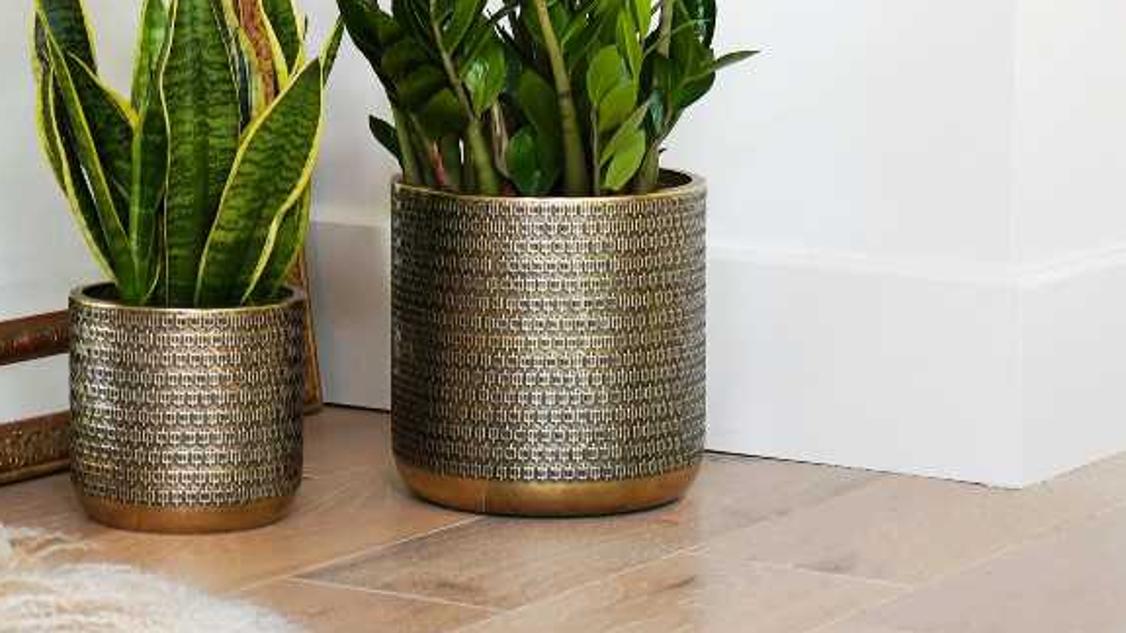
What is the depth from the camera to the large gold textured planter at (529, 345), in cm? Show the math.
Opposite edges: (547, 197), (547, 517)
True size across the line of sight: about 23.5 cm
Size in the image = 517 - 197 = 320 px
Focal length: about 4480 px
Depth = focal length * true size / size in the image = 4480 * 23.5 / 320 = 329.0 cm
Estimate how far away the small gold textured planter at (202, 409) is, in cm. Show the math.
Opposite edges: (186, 308), (186, 533)
True size across the line of sight: about 16.5 cm
Size in the image = 533 - 308 = 225 px
Depth = focal length * true size / size in the image = 4480 * 16.5 / 225 = 328.5 cm
